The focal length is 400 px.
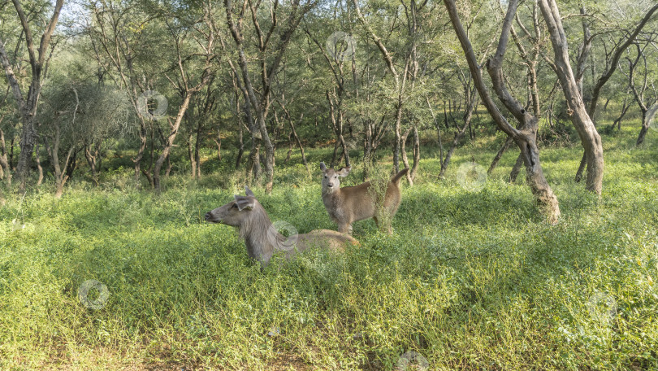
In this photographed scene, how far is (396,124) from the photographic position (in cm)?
1531

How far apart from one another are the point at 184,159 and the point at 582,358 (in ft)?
122

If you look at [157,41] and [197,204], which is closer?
[197,204]

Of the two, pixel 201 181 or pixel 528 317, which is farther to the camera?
pixel 201 181

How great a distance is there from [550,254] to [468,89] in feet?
63.7

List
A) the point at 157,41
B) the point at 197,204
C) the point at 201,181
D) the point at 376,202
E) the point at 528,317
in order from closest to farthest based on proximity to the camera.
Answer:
the point at 528,317
the point at 376,202
the point at 197,204
the point at 157,41
the point at 201,181

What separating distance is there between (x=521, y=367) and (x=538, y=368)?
0.47ft

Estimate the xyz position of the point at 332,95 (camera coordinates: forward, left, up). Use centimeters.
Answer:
(2208, -20, 497)

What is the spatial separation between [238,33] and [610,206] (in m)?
11.9

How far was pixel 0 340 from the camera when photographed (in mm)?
4559

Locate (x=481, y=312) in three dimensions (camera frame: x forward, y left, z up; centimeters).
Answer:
(430, -164, -137)

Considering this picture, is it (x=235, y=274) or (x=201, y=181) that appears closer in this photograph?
(x=235, y=274)

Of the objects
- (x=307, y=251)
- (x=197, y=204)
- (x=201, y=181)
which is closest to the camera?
(x=307, y=251)

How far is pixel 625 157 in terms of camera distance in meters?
19.5

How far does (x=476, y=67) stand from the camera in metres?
8.66

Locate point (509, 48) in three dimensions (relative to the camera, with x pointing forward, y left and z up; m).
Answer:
(25.80, -11.69, 8.86)

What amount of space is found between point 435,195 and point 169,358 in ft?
28.6

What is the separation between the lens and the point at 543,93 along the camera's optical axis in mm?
31141

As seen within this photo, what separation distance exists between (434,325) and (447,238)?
2.47 metres

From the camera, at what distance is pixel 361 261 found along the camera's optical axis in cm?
580

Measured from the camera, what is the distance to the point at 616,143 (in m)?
26.7

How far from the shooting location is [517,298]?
4293 mm

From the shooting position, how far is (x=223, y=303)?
530 cm
